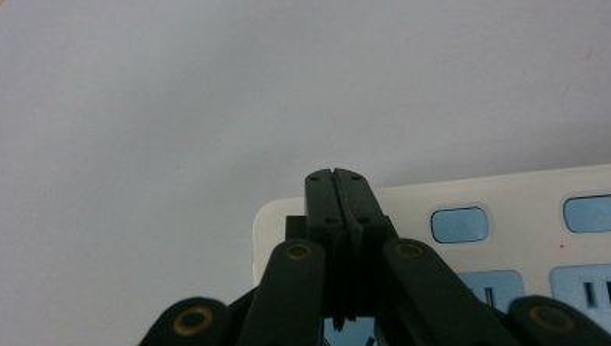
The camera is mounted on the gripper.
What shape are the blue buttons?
They are rectangles with rounded corners.

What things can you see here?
A black gripper, a power strip and a pale surface.

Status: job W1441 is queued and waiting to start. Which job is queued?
The queued job is W1441.

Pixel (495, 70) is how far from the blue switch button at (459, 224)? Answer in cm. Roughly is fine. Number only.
8

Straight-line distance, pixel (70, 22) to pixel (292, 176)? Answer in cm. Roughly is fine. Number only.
16

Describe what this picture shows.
A dark gripper with its fingers closed is over a white power strip with blue buttons and sockets, which lies on a plain pale surface.

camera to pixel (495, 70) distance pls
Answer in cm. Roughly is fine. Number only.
15

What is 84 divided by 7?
It is 12.

